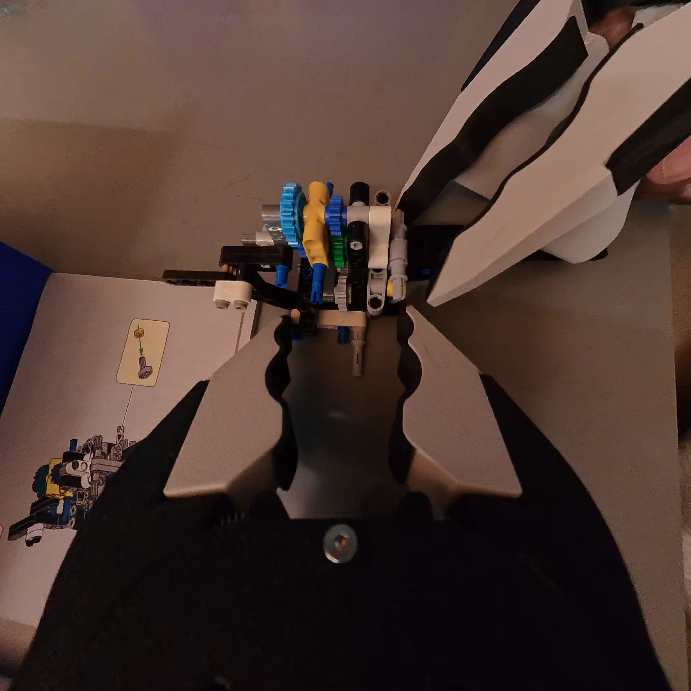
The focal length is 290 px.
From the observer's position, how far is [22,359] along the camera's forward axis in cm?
16.0

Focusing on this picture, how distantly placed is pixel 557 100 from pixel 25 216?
0.297 m

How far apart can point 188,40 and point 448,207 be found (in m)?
0.222

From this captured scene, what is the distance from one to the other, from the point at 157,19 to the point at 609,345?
362 mm

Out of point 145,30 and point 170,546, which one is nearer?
point 170,546

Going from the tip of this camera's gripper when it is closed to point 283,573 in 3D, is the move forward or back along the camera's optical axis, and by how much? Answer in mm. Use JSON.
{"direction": "back", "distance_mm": 106}

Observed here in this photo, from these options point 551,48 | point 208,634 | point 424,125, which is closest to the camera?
point 208,634

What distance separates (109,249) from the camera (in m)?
0.174

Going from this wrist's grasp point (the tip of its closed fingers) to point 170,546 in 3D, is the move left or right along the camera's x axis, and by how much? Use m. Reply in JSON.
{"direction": "left", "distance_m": 0.032}

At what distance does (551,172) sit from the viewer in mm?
88

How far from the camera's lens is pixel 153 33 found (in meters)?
0.208

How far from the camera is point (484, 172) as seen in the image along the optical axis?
0.143 meters

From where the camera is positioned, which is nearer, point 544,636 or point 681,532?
point 544,636

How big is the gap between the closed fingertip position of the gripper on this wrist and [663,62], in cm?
12.7

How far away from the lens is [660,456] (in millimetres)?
128

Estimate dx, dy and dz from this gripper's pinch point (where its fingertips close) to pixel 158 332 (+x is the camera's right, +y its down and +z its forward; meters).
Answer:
(-0.101, 0.008, 0.004)

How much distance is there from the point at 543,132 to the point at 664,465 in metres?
0.156

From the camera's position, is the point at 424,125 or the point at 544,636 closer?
the point at 544,636

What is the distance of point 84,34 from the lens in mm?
213

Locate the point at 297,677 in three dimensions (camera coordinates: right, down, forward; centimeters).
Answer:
(-0.6, 4.3, 3.7)

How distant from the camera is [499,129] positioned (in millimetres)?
125

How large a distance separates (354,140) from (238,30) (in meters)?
0.127

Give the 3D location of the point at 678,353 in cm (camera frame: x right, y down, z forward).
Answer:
(16.0, 0.4, 13.9)

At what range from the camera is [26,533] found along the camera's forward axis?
14.0 centimetres

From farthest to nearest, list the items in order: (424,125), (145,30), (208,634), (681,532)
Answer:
1. (145,30)
2. (424,125)
3. (681,532)
4. (208,634)

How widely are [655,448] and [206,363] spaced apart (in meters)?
0.215

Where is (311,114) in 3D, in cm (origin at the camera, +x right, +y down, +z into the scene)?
(-2.2, -14.6, 18.3)
